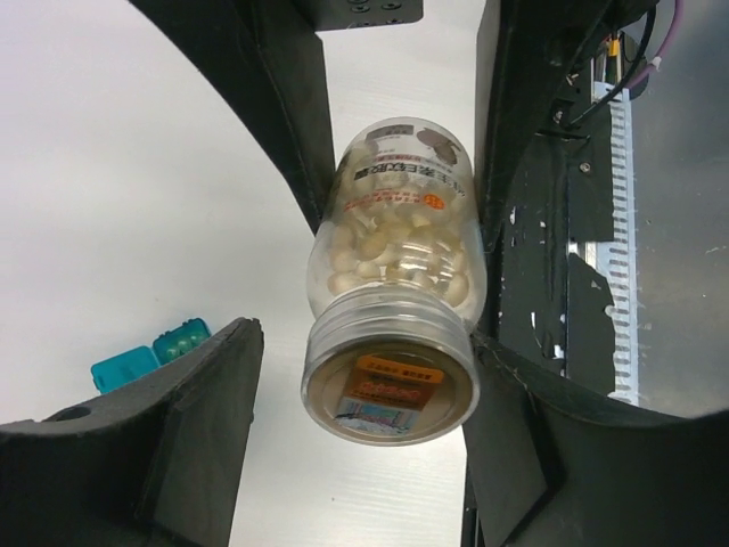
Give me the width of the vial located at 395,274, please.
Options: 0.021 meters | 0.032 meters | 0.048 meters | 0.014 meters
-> 0.048 meters
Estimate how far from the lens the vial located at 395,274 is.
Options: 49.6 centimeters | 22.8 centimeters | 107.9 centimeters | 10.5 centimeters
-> 10.5 centimeters
